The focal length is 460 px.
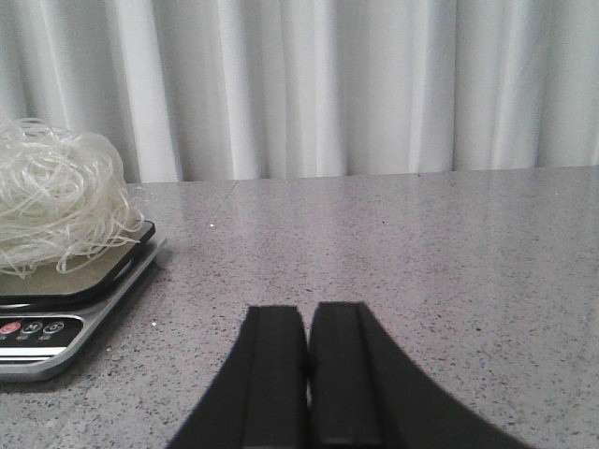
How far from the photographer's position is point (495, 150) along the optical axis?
0.702m

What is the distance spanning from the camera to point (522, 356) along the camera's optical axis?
0.955 ft

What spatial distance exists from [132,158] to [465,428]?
0.760m

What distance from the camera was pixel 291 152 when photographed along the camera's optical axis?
0.735 m

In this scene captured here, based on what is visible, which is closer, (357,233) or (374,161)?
(357,233)

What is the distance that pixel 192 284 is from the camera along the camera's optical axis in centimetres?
39.6

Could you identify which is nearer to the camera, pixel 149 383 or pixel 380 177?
pixel 149 383

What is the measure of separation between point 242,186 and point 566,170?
1.555 feet

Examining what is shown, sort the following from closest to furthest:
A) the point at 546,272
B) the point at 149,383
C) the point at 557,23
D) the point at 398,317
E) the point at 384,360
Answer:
the point at 384,360
the point at 149,383
the point at 398,317
the point at 546,272
the point at 557,23

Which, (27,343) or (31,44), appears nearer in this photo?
(27,343)

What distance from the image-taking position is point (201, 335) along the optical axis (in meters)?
0.325

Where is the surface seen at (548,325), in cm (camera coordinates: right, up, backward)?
(17.4, -7.7, -32.0)

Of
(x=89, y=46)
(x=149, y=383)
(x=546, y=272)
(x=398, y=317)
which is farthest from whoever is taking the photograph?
(x=89, y=46)

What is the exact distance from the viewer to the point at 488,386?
26.7 cm

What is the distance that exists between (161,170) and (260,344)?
68.5 centimetres

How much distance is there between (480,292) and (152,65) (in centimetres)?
54.8

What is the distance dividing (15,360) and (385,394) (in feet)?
0.909

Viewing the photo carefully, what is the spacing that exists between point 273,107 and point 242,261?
34.7 cm

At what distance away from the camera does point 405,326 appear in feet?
1.073

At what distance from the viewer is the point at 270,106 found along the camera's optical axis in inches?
28.06

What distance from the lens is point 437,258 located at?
42.8 centimetres

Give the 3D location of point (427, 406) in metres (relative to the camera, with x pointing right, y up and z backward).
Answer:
(0.019, -0.029, -0.069)

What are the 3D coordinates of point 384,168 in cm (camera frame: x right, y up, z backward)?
(13.9, 7.1, -73.2)
